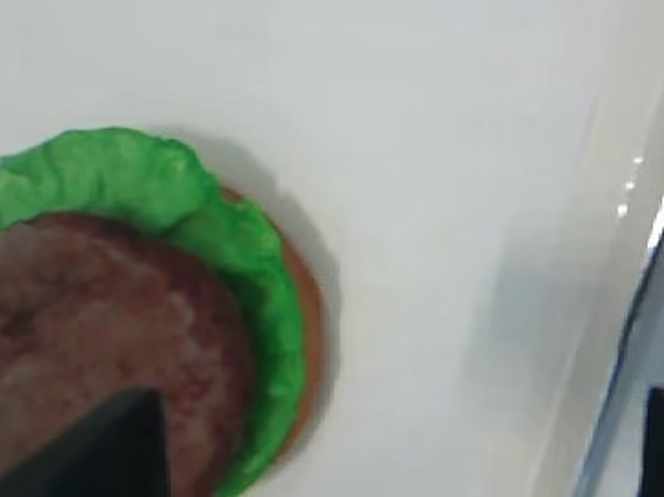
Given the gripper's current pointing direction, how far ahead of the fingertips is the patty seen at <79, 309>? Measure in centimeters. Number only. Answer: 10.7
I'm aiming for the patty seen at <79, 309>: left or right from here? Answer: left
